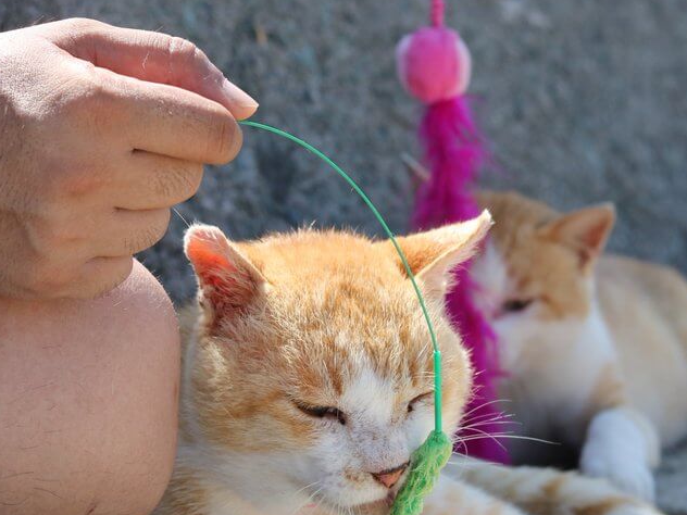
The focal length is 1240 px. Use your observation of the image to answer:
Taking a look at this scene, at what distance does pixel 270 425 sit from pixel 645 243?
260cm

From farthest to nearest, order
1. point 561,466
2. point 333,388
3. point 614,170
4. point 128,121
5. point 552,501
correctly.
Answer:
1. point 614,170
2. point 561,466
3. point 552,501
4. point 333,388
5. point 128,121

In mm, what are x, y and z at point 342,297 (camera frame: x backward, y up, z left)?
(-1609, -51, 0)

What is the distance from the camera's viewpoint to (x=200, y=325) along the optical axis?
5.47ft

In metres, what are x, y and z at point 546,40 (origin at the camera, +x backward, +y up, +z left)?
(-3.60, 0.63, -0.59)

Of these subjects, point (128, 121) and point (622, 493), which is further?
point (622, 493)

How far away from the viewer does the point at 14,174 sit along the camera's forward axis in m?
1.27

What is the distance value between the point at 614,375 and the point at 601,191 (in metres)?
0.93

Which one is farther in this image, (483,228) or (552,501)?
(552,501)

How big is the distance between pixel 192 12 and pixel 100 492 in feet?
4.49

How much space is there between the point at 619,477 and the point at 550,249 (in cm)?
58

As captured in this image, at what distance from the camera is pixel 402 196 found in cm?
293

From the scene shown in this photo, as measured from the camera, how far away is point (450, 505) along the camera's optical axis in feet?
6.24

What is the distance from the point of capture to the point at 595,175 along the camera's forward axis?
3699 mm

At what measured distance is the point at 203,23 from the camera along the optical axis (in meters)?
2.60

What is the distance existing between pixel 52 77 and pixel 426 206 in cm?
127

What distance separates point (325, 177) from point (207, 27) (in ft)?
1.40

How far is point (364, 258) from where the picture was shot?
5.62ft

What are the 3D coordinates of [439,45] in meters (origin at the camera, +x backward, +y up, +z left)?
(-2.25, 0.38, -0.17)

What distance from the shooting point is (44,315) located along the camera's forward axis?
141cm

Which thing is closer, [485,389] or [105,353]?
[105,353]

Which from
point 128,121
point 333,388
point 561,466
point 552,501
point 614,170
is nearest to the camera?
point 128,121

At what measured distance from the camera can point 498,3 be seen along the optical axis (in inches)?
137
